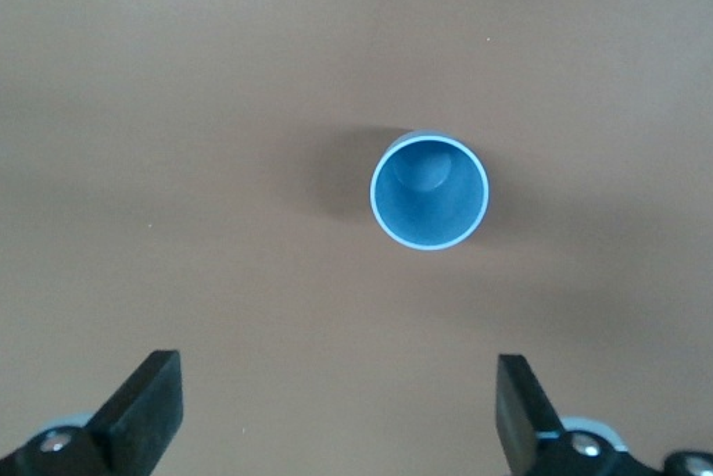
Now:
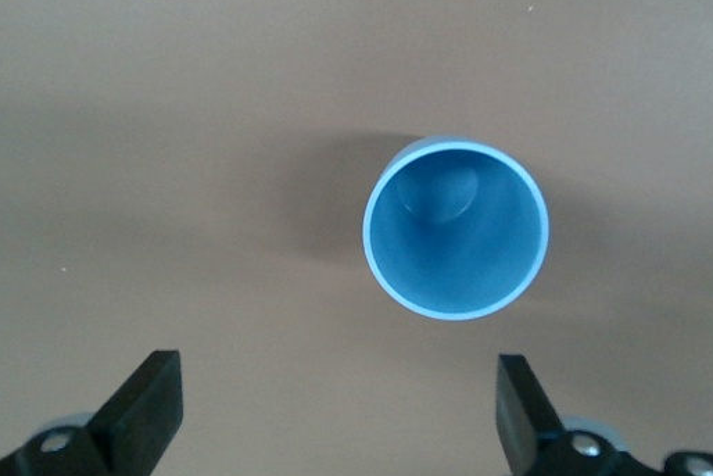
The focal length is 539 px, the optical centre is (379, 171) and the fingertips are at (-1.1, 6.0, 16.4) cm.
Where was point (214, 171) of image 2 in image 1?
[260, 153]
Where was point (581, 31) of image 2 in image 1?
[525, 56]
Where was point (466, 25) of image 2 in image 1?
[443, 51]
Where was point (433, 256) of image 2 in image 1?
[418, 214]
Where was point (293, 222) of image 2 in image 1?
[318, 191]
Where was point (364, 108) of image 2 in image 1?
[369, 109]
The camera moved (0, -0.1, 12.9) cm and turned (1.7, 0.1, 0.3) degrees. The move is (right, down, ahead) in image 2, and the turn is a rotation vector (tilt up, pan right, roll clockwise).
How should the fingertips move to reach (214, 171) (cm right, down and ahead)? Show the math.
Same point in image 1: (260, 153)
Lens distortion: small
Without the rotation = (260, 153) rotated by (-1.7, -0.1, -0.3) degrees = (259, 170)
Shift in x = 259 - 214 = 45 px
Pixels from centre = 259 - 379 = -120 px
Depth = (focal length * move right - pixels from centre * move ahead) / shift = (539 * 0 - (-120) * 12.9) / 45 = (0 - (-1548)) / 45 = 1548 / 45 = 34.4 cm
Right of the camera = (x - centre x) * depth / focal length = (214 - 379) * 34.4 / 539 = -10.5 cm
Down from the camera = (y - centre y) * depth / focal length = (171 - 171) * 34.4 / 539 = 0.0 cm
From the fingertips = (right, down, depth) - fingertips = (-10.5, 0.0, 34.4) - (-1.1, 6.0, 16.4) = (-9.4, -6.0, 18.0) cm
Between the fingers? no
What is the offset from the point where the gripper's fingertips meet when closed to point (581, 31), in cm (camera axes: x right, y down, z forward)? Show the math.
Same point in image 1: (525, 56)
Lens distortion: small
Without the rotation = (525, 56) rotated by (-1.7, -0.1, -0.3) degrees = (523, 72)
Shift in x = 523 - 581 = -58 px
Pixels from centre = 523 - 379 = 144 px
Depth = (focal length * move right - pixels from centre * move ahead) / shift = (539 * 0 - 144 * 12.9) / (-58) = (0 - 1857.6) / (-58) = -1857.6 / (-58) = 32.0 cm
Right of the camera = (x - centre x) * depth / focal length = (581 - 379) * 32.0 / 539 = 12.0 cm
Down from the camera = (y - centre y) * depth / focal length = (31 - 171) * 32.0 / 539 = -8.3 cm
From the fingertips = (right, down, depth) - fingertips = (12.0, -8.3, 32.0) - (-1.1, 6.0, 16.4) = (13.1, -14.3, 15.6) cm
Between the fingers? no
